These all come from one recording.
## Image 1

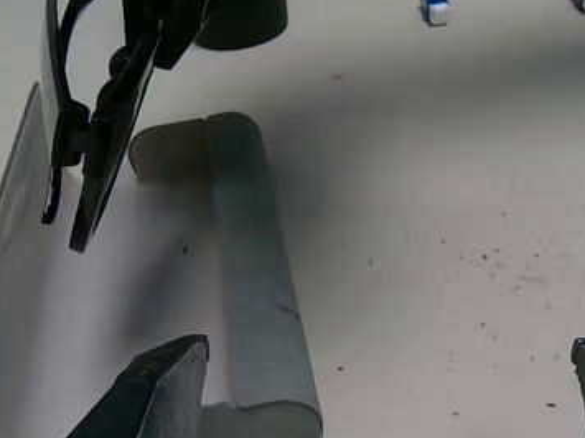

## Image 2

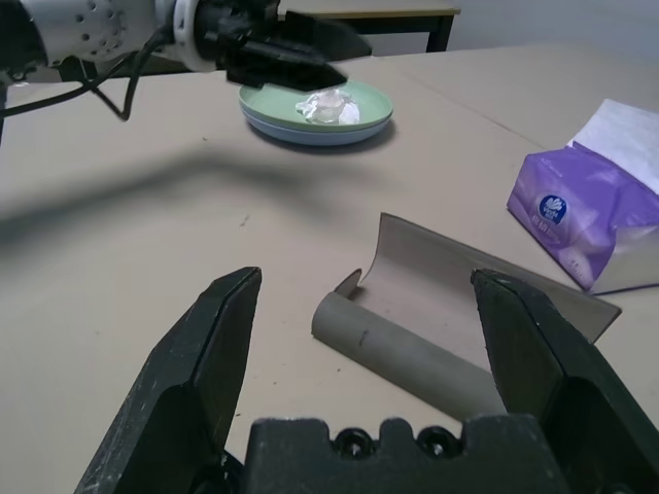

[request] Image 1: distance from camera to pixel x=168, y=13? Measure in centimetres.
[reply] 15.4 cm
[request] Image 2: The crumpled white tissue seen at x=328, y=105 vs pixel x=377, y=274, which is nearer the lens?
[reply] pixel x=377, y=274
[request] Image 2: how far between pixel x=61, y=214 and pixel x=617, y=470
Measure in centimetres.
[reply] 37.4 cm
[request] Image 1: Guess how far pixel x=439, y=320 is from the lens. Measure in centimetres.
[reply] 20.3 cm
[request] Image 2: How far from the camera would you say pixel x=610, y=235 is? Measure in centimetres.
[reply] 28.4 cm
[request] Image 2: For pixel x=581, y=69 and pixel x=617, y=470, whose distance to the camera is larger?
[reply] pixel x=581, y=69
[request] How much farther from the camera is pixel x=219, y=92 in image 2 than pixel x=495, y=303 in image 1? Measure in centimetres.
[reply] 36.6 cm
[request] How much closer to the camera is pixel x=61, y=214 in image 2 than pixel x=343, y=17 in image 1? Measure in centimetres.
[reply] 7.4 cm
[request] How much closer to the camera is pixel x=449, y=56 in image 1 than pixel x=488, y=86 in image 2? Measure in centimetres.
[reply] 35.3 cm
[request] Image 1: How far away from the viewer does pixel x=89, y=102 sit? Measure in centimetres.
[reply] 36.0 cm
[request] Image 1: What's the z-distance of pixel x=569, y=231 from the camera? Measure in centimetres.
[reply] 22.6 cm
